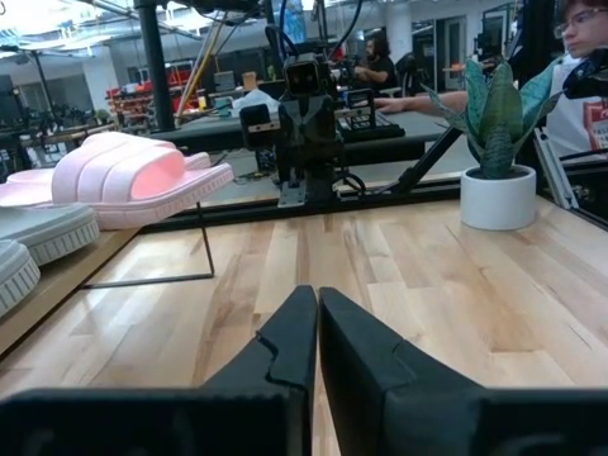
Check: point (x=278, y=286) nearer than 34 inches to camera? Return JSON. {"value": true}
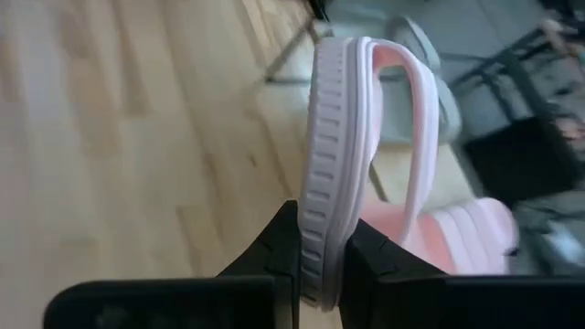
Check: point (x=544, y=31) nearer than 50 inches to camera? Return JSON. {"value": false}
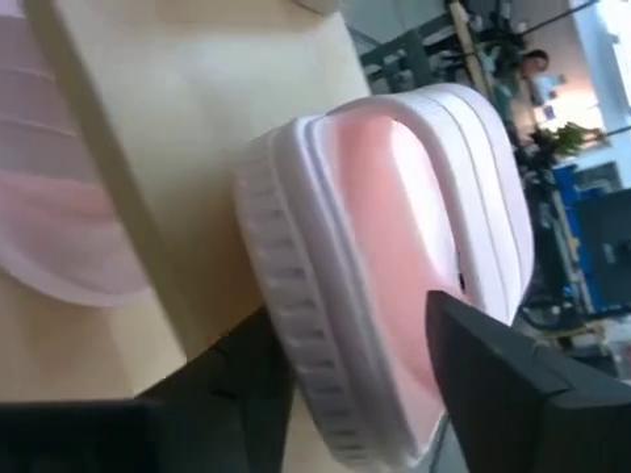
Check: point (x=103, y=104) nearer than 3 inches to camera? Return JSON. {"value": false}
